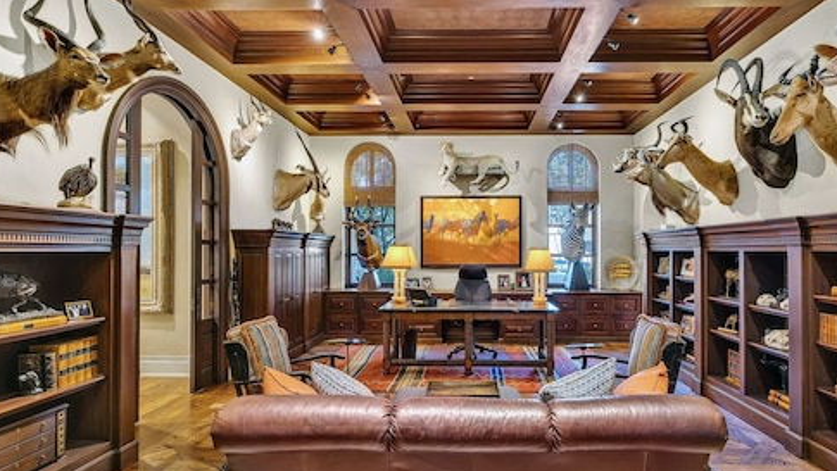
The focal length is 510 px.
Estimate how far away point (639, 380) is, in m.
2.145
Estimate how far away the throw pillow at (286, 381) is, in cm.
216.2
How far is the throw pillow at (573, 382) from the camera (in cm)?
217.0
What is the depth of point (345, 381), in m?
2.256
